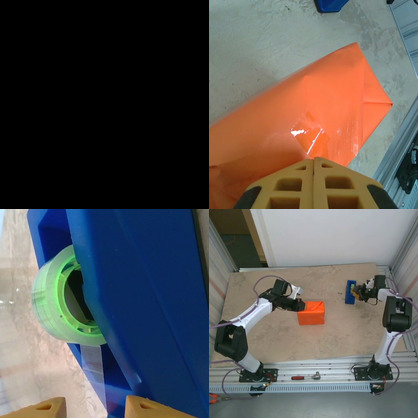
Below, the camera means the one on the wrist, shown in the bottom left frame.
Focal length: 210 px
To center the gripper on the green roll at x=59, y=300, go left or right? Should be left.
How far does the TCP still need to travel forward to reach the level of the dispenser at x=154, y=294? Close to 1.3 cm.
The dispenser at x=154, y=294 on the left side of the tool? No
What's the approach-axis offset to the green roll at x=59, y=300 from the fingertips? Still 0.7 cm.
